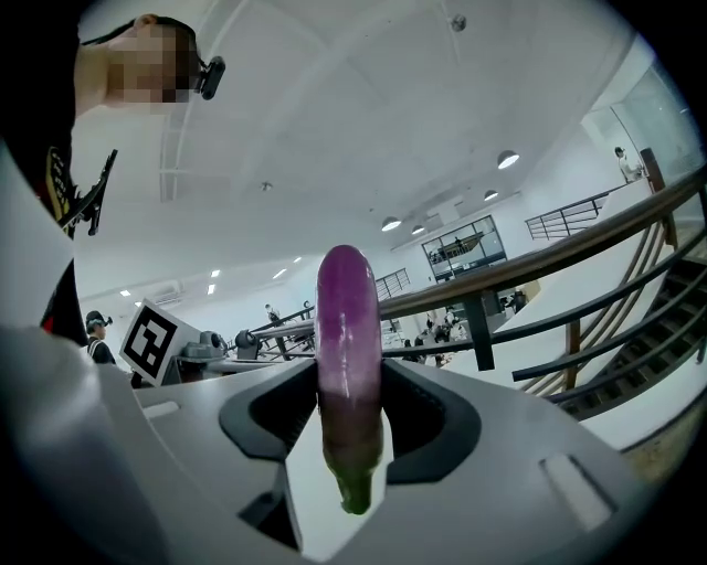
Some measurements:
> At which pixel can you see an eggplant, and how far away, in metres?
348,331, 0.11 m
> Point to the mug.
The camera can't see the mug from here.
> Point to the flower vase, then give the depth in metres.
I can't see the flower vase here.
